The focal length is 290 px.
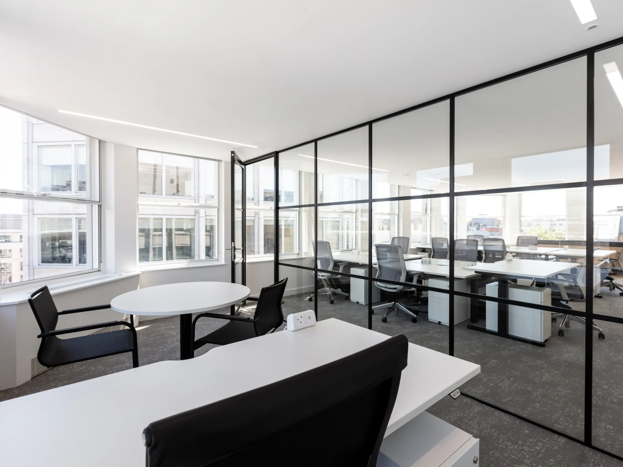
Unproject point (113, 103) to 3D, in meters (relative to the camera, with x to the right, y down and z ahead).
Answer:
(-1.99, -1.31, 2.94)

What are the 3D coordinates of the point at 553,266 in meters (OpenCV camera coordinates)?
(1.84, 0.25, 2.24)

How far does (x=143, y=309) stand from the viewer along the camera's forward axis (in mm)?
2240

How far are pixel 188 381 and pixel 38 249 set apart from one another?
3664 millimetres

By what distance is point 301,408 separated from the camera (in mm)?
490

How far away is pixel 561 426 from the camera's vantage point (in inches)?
85.4

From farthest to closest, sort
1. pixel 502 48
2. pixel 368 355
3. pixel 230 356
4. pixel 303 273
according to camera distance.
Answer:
pixel 303 273
pixel 502 48
pixel 230 356
pixel 368 355

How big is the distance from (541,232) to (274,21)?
241cm

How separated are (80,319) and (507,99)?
5030 mm

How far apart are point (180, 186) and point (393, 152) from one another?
3.70m

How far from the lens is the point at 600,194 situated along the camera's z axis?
1991 millimetres

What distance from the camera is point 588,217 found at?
2039mm

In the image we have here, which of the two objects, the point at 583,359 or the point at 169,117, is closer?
the point at 583,359

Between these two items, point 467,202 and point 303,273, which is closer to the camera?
point 467,202

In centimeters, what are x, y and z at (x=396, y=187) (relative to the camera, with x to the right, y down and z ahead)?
(93, -50, 323)

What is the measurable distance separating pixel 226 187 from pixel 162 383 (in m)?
4.76

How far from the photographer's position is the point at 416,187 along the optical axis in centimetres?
304

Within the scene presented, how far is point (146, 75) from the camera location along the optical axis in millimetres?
2425

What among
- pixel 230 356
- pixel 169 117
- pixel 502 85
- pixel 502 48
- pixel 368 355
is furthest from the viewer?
pixel 169 117

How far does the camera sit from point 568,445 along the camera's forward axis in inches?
80.4

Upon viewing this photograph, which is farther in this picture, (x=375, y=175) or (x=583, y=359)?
(x=375, y=175)

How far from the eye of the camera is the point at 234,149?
480 centimetres

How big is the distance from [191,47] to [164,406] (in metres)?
2.18
